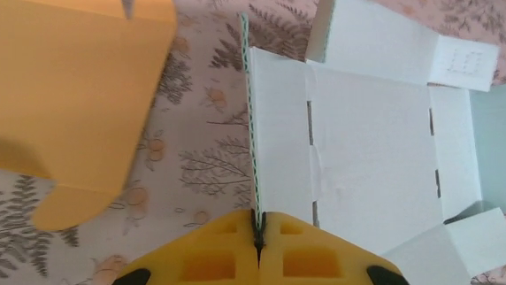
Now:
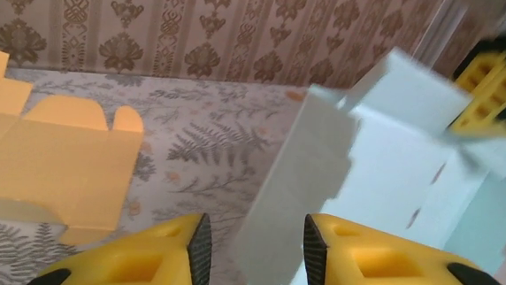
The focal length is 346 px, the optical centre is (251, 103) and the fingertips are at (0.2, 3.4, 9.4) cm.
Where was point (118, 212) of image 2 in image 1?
[129, 160]
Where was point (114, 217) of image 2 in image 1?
[123, 170]
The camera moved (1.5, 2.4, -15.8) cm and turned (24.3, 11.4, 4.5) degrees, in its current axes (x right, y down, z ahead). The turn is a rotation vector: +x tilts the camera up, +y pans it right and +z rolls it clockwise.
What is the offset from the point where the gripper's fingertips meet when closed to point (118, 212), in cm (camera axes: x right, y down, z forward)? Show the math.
In image 1: (129, 160)
Lens distortion: small
With the camera's turn undone = (129, 160) rotated by (-24.3, -11.4, -4.5) degrees = (21, 368)
Shift in y = 368 - 212 = 156 px
Pixels from centre = 368 - 103 = 265 px
Depth = (focal length * move down - pixels from centre * move ahead) / shift = (346 * 2.4 - 265 * (-15.8)) / 156 = (830.4 - (-4187)) / 156 = 5017.4 / 156 = 32.2 cm
Right of the camera ≈ -12.5 cm
Down from the camera ≈ 10.3 cm
Offset = (right, down, depth) - fingertips = (-12.5, 10.3, 32.2) - (0.2, 3.4, 9.4) = (-12.7, 6.9, 22.8) cm
Is that point where the fingertips would close? no
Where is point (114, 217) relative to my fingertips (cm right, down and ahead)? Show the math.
In image 1: (123, 170)
Lens distortion: small
With the camera's turn undone = (123, 170) rotated by (-24.3, -11.4, -4.5) degrees = (10, 387)
Shift in y = 387 - 217 = 170 px
Pixels from centre = 387 - 103 = 284 px
Depth = (focal length * move down - pixels from centre * move ahead) / shift = (346 * 2.4 - 284 * (-15.8)) / 170 = (830.4 - (-4487.2)) / 170 = 5317.6 / 170 = 31.3 cm
Right of the camera = (x - centre x) * depth / focal length = (114 - 251) * 31.3 / 346 = -12.4 cm
Down from the camera = (y - centre y) * depth / focal length = (217 - 103) * 31.3 / 346 = 10.3 cm
Offset = (right, down, depth) - fingertips = (-12.4, 10.3, 31.3) - (0.2, 3.4, 9.4) = (-12.6, 6.9, 21.9) cm
Is that point where the fingertips would close? no
